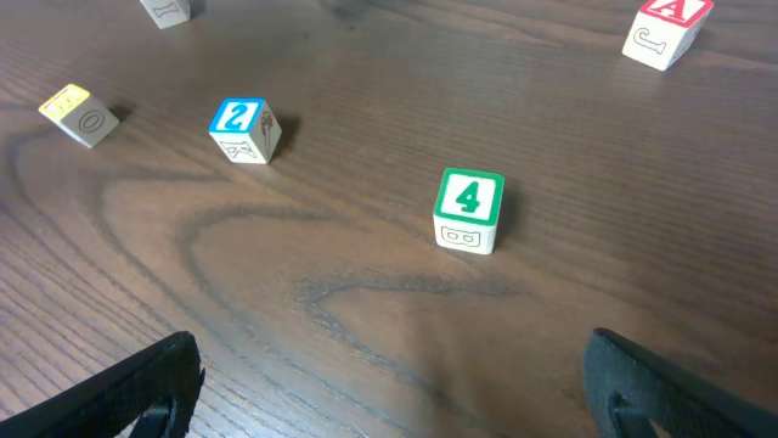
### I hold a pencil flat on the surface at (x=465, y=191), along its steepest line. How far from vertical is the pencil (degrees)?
89

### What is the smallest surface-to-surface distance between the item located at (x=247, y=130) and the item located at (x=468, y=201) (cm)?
11.8

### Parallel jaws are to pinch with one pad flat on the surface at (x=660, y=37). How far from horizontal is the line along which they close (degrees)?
2

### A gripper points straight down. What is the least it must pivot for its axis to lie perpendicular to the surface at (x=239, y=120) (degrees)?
0

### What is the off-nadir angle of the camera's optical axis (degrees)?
31

